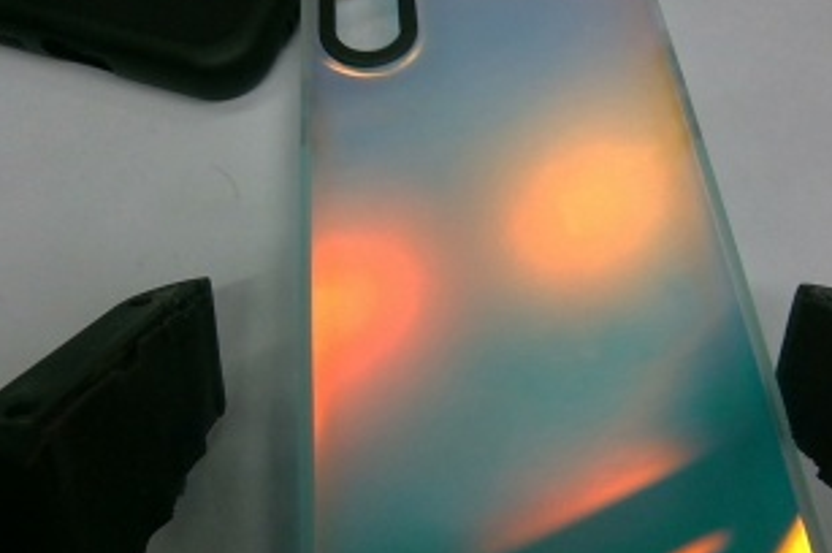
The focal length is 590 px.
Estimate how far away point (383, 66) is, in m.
0.120
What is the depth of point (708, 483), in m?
0.082
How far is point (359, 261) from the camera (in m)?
0.105
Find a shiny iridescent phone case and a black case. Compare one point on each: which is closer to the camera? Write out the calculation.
Shiny iridescent phone case: at (551, 451), depth ~ 8.3 cm
Black case: at (180, 23), depth ~ 11.6 cm
Compare the depths: 8.3 < 11.6
Closer: shiny iridescent phone case
